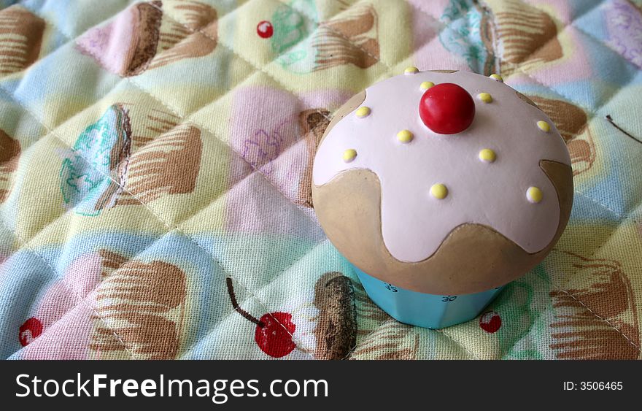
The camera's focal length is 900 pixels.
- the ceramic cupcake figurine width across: 3.0 inches
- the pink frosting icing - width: 2.7 inches
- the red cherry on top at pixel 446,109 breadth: 0.7 inches
